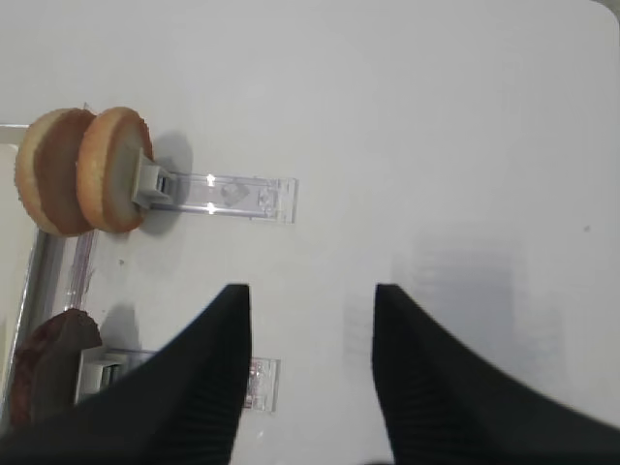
From the camera, how far is the spot at 550,100?
A) 3.5 inches B) 5.8 inches C) 9.6 inches D) 16.0 inches
D
From the camera, how far is the spot at 73,28?
A) 17.4 inches B) 11.3 inches
A
From the camera, how far is the spot at 112,40?
A) 17.2 inches B) 37.8 inches
A
From the camera, how far is the spot at 435,177?
A) 27.0 inches B) 15.6 inches C) 46.8 inches
B
From the camera, how far is the spot at 45,388?
A) 20.6 inches B) 11.9 inches
B
From the camera, how far is the spot at 588,45?
A) 8.2 inches B) 16.3 inches C) 11.5 inches
B
At what distance from the camera does the spot at 545,141 appear?
A) 22.2 inches B) 7.9 inches C) 15.7 inches D) 11.1 inches
C
